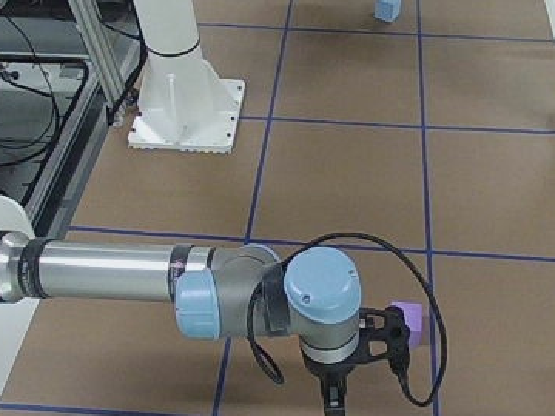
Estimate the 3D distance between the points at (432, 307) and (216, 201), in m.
0.545
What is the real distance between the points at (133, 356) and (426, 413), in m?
0.560
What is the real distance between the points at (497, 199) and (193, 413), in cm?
81.7
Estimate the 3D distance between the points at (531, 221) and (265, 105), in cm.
73.4
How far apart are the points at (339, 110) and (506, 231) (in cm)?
54.4
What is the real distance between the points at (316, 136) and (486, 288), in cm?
57.8
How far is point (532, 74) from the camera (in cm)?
158.3
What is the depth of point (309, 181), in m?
1.347
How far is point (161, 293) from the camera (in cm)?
71.8
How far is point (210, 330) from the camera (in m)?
0.594
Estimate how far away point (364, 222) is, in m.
1.278
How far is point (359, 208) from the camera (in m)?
1.302
